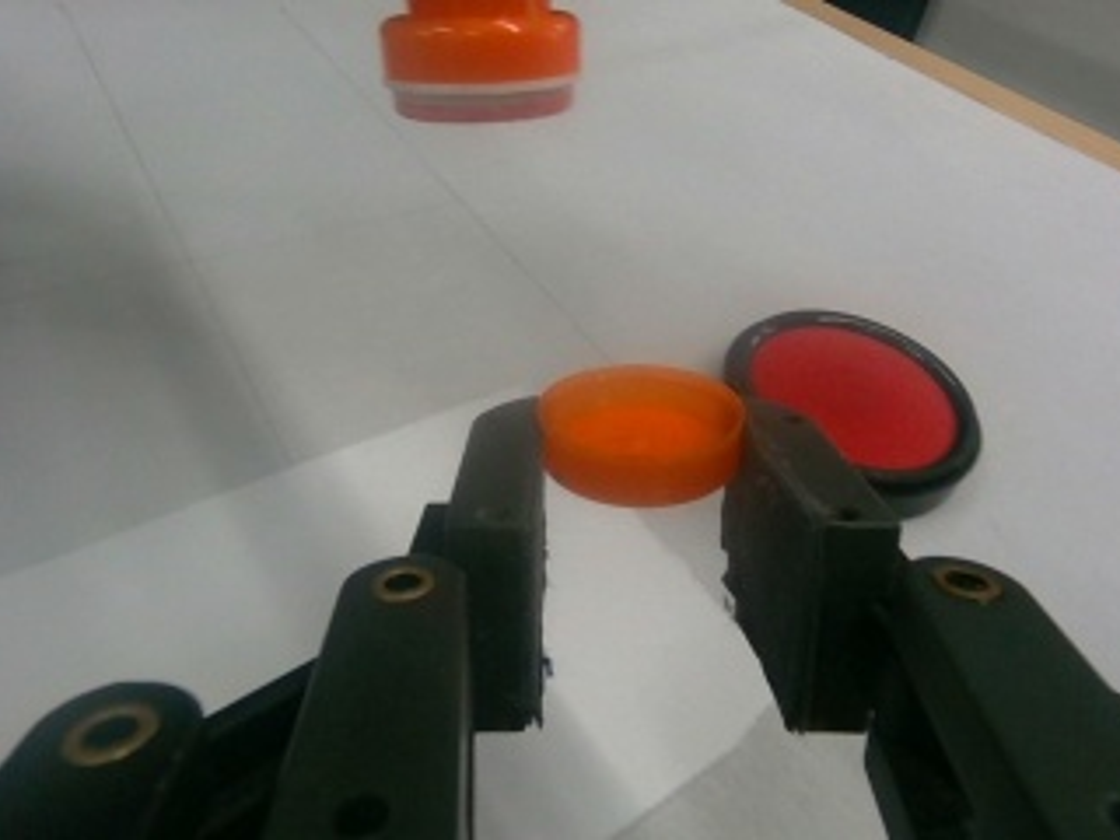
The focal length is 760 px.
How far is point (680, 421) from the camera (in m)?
0.10
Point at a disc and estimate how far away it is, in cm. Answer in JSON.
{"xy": [852, 400], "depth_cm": 20.0}
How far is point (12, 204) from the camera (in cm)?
23.9
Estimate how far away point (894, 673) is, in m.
0.07
